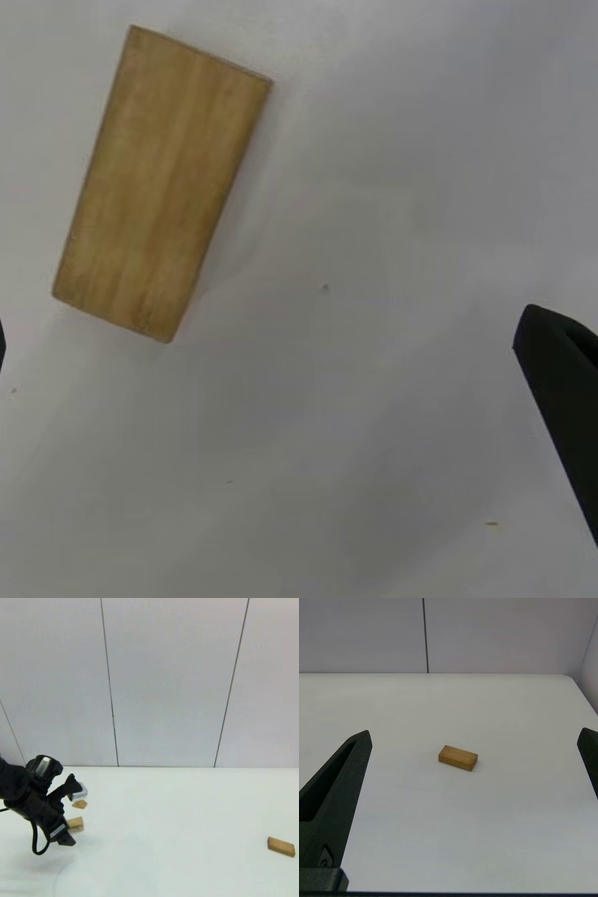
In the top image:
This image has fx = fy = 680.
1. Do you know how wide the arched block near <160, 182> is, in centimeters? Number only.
2.9
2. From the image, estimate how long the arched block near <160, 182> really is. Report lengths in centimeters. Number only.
5.9
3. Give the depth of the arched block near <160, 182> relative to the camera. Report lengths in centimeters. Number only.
14.0
